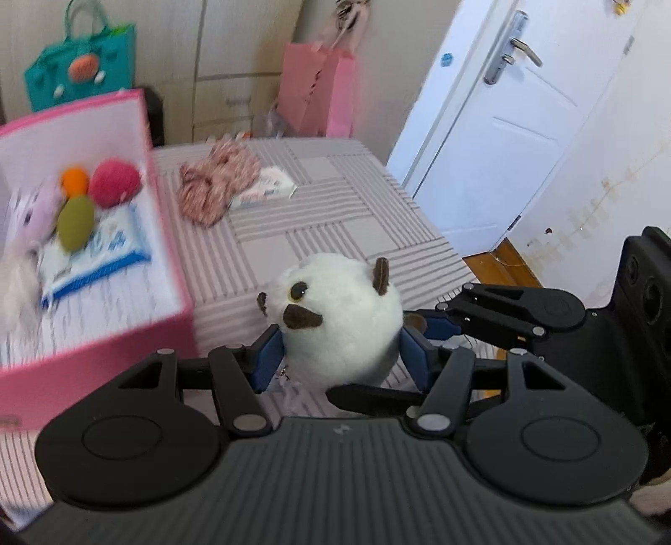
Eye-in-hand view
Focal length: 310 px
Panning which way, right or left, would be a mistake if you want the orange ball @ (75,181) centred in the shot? right
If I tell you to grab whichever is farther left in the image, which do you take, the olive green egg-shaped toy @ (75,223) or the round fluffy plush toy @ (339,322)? the olive green egg-shaped toy
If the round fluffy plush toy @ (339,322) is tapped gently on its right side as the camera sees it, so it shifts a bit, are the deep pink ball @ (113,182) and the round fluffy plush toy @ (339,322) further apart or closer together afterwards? closer together
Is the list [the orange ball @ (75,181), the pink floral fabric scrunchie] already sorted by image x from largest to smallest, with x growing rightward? no
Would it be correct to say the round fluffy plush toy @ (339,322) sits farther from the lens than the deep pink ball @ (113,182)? no
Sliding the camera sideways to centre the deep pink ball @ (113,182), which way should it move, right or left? left
